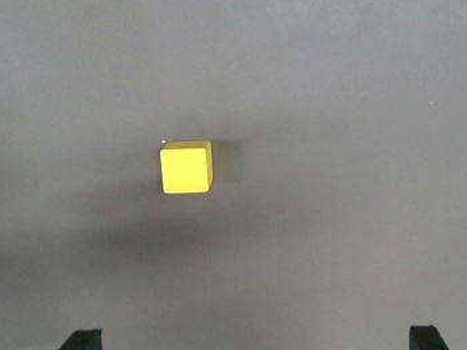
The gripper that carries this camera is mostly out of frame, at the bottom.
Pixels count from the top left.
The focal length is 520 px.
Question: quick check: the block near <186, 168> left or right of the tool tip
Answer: left

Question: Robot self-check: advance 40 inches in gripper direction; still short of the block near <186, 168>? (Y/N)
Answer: N

